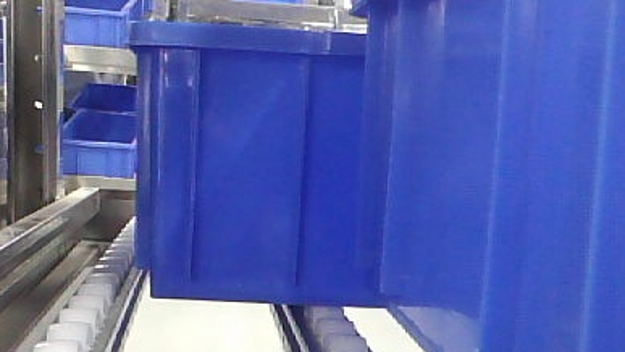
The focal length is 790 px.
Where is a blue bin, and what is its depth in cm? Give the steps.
Pixel: (255, 192)
Edges: (252, 298), (258, 27)
Size in pixels = sqrt((258 - 252)^2 + (298 - 27)^2) = 271 px
Physical size: about 17.6 cm
Distance = focal length * physical size / size in pixels = 790 * 17.6 / 271 = 51.3 cm
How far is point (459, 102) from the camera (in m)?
0.317
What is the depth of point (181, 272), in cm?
52.4
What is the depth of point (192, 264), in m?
0.524
